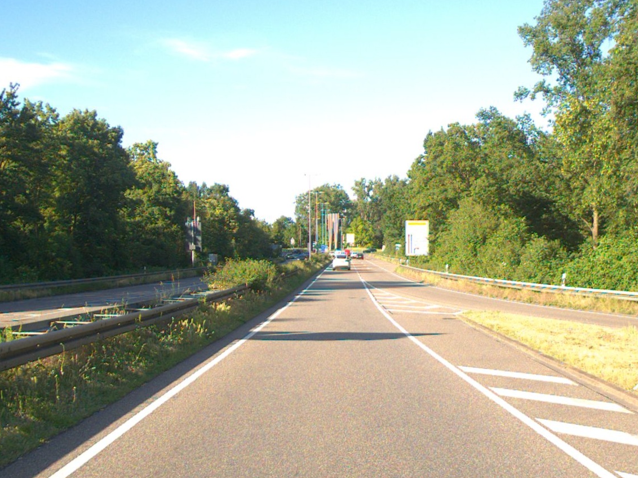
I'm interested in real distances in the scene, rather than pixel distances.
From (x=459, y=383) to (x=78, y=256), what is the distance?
57.7 meters

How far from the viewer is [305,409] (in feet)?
32.1

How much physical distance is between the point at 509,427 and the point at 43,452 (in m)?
4.29

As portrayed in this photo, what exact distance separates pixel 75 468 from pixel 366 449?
7.70ft

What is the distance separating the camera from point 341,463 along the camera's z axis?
23.3 ft

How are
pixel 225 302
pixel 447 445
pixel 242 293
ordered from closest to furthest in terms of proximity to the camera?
pixel 447 445, pixel 225 302, pixel 242 293

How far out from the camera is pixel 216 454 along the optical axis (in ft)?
24.7

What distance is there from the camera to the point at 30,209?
210 feet

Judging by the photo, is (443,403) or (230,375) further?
(230,375)

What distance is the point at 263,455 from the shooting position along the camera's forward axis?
298 inches

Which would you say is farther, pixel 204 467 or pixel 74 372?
pixel 74 372

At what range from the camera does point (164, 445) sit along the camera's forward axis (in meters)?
7.93

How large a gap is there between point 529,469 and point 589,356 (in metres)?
8.10

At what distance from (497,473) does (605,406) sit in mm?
3779

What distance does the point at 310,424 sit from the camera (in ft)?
29.2

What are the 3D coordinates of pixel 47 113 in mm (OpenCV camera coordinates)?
(-21058, -9271, 72192)

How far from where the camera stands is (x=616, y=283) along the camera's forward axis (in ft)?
122

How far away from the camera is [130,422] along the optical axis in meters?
9.07

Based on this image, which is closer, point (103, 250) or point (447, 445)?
point (447, 445)

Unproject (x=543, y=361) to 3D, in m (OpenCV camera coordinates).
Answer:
(3.70, 1.94, 14.85)

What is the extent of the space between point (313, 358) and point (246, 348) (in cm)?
200

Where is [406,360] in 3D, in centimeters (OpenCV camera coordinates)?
(145, 191, 1493)

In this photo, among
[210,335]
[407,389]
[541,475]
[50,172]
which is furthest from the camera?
[50,172]
